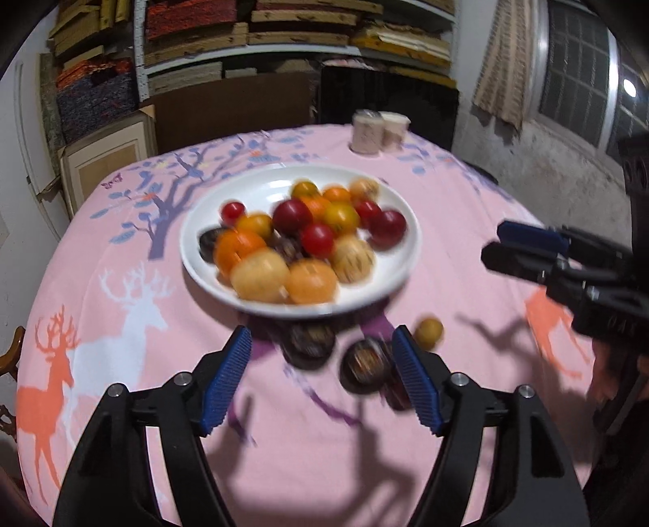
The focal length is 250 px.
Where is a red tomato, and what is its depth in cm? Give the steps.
Location: (316, 236)
Edges: (300, 239), (333, 242)
Span in pixels = √((333 - 300)² + (242 - 239)²) = 33 px
Actual span ≈ 2.9 cm
Distance from the camera = focal length × actual span / span in pixels = 250 × 2.9 / 33 = 22.0 cm
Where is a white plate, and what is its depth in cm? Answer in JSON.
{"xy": [262, 187], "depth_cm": 33.0}
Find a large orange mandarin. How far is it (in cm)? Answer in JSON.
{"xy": [235, 246], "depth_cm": 19.7}
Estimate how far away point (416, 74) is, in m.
1.109
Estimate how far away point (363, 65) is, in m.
1.082
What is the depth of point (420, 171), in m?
0.443
